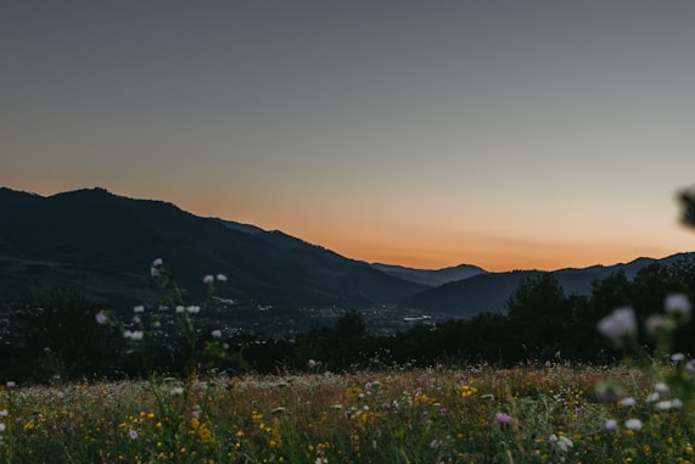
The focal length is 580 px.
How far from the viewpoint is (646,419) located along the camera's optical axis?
16.5 feet

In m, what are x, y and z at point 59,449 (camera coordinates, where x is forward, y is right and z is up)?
(6.01, -2.76, -2.16)

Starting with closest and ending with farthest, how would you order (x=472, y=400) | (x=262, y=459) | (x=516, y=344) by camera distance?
(x=262, y=459) → (x=472, y=400) → (x=516, y=344)

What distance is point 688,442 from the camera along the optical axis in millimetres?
4167

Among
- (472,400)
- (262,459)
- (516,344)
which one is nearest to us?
(262,459)

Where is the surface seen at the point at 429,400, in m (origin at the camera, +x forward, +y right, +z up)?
(6.96, 1.02, -2.08)

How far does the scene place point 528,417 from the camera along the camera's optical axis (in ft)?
15.2

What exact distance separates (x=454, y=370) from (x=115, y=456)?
26.8 feet

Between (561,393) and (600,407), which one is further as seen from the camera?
(561,393)

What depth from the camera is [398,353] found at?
93.1ft

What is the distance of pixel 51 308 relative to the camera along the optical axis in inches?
2307

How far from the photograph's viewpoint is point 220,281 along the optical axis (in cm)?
524

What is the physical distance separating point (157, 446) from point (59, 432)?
183cm

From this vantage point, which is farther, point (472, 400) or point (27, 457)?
point (472, 400)

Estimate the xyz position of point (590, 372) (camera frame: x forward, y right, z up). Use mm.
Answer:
(10469, 4687, -2701)

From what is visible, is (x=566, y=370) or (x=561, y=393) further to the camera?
(x=566, y=370)

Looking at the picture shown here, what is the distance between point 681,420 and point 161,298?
4510 mm

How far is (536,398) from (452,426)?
8.27ft

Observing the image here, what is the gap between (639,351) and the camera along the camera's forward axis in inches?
106

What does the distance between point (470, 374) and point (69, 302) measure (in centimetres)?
5592

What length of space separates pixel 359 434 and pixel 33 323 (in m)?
60.4

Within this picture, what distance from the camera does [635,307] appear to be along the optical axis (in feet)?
88.4

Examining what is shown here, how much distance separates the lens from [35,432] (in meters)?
6.85
